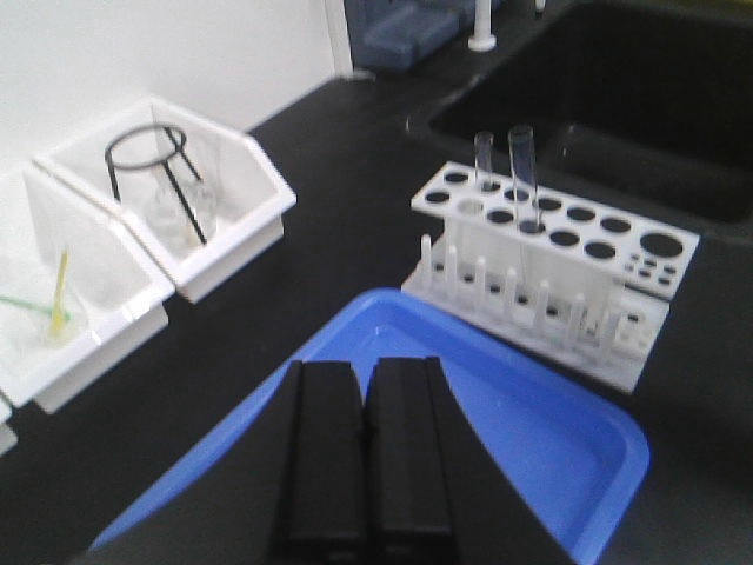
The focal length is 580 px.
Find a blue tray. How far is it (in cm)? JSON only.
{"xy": [568, 450], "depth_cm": 43.2}
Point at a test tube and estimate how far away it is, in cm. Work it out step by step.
Pixel: (521, 134)
Endpoints: (518, 125), (530, 232)
Span in the image = sqrt((530 - 518)^2 + (232 - 125)^2) = 108 px
Real span ≈ 8.9 cm
Depth = focal length * real span / span in the image = 580 * 8.9 / 108 = 47.8 cm
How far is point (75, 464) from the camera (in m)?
0.477
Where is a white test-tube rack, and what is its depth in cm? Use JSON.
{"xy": [579, 291], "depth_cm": 46.0}
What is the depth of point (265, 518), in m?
0.070
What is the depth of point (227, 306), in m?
0.586
